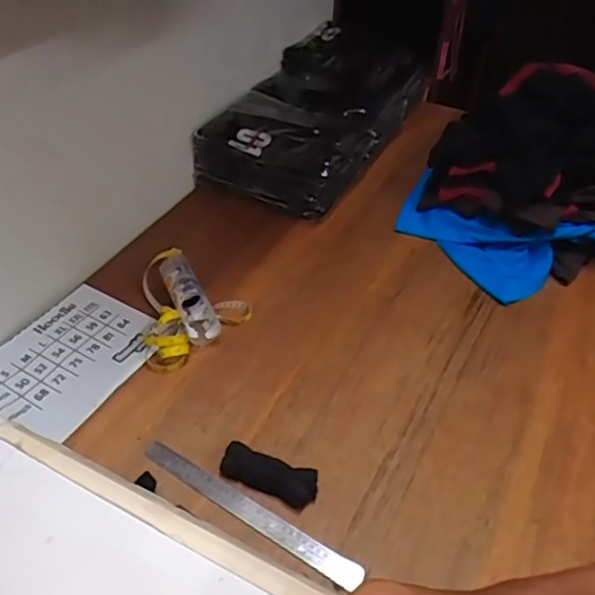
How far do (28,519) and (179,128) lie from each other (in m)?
0.837

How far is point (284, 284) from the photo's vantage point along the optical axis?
42.94 inches

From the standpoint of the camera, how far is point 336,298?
1.037m

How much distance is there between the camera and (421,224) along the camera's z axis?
1.199 meters

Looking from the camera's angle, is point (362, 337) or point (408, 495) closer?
point (408, 495)

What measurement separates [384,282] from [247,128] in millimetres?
431

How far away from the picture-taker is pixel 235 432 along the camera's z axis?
83.5 centimetres

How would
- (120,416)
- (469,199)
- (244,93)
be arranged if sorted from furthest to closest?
(244,93) > (469,199) > (120,416)

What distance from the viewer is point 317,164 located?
111.8 centimetres

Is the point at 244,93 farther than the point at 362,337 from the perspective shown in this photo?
Yes

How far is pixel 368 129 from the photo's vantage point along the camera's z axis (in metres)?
1.280

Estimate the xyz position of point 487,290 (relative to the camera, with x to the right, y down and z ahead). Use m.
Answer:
(0.361, -0.013, 1.107)

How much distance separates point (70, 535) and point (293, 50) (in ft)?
4.089

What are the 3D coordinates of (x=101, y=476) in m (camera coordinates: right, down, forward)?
(-0.198, 0.181, 0.588)

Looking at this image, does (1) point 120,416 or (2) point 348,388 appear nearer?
(1) point 120,416

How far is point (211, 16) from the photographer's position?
112.3cm

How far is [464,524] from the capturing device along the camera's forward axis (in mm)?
755

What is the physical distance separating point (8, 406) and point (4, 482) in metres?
0.299

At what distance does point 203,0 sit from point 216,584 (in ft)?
3.264

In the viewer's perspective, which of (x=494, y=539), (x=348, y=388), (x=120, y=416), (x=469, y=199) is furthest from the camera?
(x=469, y=199)

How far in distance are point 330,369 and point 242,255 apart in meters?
0.306

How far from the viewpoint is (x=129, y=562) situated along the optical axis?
530 millimetres

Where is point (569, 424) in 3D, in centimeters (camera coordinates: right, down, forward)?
(41.4, 19.4, 88.7)
